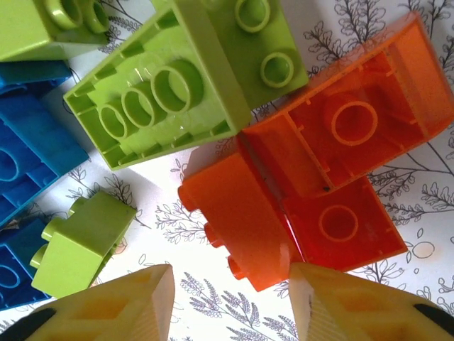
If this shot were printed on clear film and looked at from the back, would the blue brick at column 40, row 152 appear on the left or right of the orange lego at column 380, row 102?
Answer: right
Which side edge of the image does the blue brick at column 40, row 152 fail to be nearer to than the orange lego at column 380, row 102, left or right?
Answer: right
